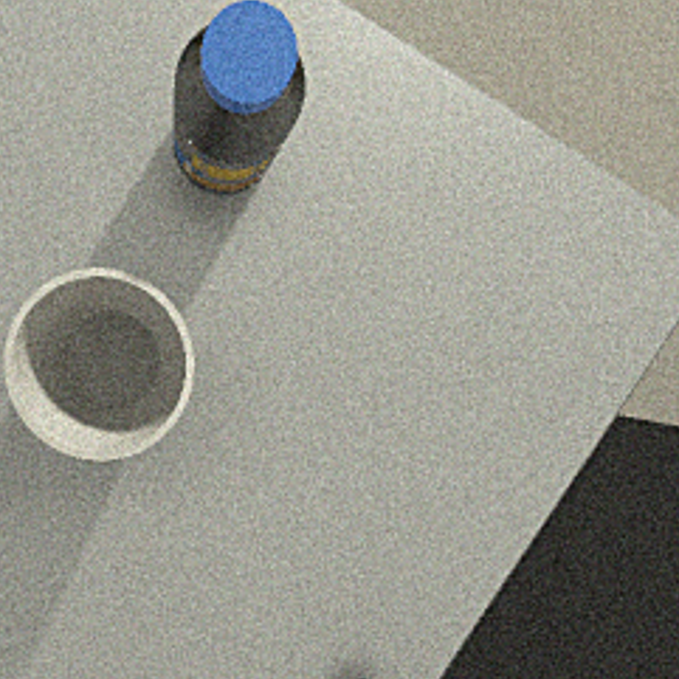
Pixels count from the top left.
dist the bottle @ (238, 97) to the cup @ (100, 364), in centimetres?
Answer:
16.2
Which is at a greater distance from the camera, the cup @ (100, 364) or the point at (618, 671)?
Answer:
point at (618, 671)
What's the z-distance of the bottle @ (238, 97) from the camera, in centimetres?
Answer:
29.0
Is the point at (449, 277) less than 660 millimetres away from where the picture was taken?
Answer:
Yes
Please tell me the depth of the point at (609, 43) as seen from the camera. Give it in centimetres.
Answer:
141.4
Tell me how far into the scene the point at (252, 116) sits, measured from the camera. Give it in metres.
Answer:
0.309
